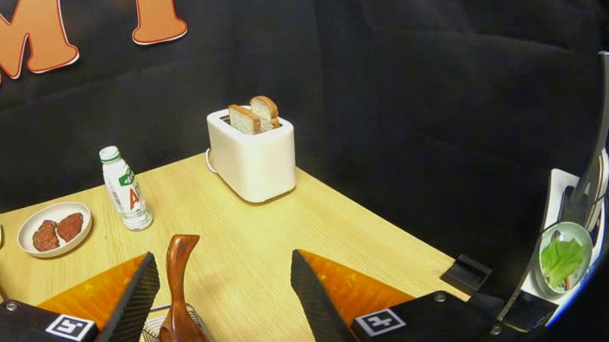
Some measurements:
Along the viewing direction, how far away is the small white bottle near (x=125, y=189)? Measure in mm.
429 millimetres
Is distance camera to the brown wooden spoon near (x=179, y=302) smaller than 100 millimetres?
No
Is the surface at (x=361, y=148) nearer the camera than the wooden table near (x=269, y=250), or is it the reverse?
The wooden table near (x=269, y=250)
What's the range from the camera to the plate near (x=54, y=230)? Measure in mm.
420 millimetres
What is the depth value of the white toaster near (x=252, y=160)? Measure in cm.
49.6 centimetres
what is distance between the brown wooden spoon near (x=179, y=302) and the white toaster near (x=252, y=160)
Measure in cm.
31.8 centimetres
